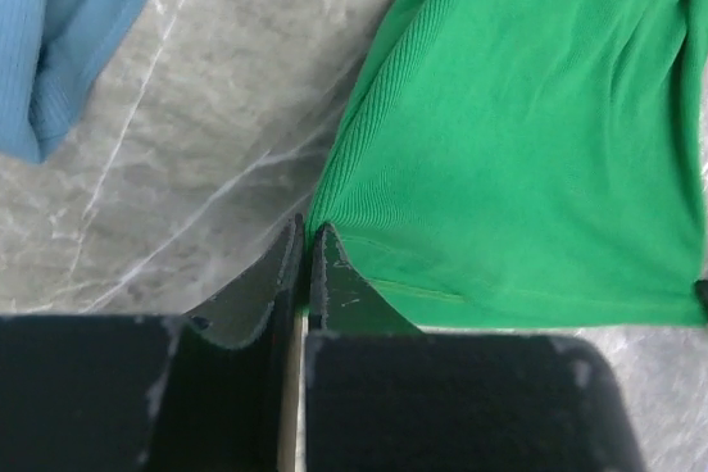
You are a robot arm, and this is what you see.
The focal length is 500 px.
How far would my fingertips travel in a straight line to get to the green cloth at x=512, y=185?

The green cloth at x=512, y=185 is 18.0 cm away.

